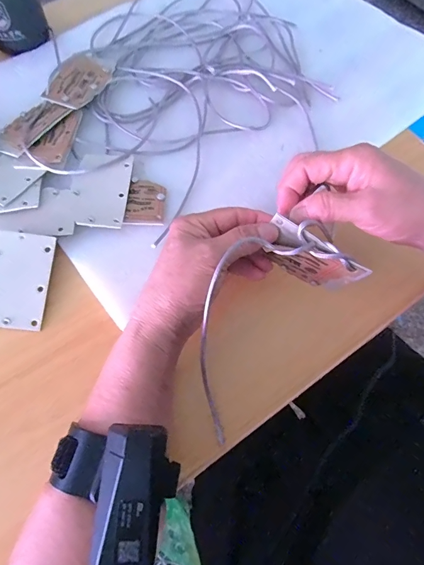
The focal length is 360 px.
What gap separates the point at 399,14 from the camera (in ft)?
5.427

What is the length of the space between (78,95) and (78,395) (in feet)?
1.019

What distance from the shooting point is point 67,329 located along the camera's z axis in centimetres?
31.7

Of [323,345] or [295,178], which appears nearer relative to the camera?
[295,178]

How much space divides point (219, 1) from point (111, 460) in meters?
0.546

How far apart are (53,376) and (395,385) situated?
367mm

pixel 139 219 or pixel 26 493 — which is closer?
pixel 26 493

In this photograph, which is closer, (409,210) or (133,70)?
(409,210)

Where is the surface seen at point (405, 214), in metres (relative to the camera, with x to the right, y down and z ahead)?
(0.136, -0.047, 0.249)

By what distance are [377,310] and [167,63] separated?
0.362 meters

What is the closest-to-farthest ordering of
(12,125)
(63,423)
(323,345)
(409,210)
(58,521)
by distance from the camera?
(58,521) < (409,210) < (63,423) < (323,345) < (12,125)

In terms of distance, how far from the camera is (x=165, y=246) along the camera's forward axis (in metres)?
0.262

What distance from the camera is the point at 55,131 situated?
376 mm

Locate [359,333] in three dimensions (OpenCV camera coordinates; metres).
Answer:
(0.133, 0.046, 0.321)

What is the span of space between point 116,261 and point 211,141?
0.534ft

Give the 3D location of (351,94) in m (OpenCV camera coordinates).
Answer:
(0.160, -0.215, 0.408)

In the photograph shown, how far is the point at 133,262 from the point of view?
32.9 centimetres

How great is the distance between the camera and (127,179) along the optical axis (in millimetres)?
352

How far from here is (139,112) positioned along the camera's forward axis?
0.393m

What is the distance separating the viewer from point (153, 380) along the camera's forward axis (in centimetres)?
24.5

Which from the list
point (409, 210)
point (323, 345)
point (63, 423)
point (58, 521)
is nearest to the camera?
point (58, 521)

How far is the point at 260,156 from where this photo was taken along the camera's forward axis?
37.6 cm

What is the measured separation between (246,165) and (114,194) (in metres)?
0.138
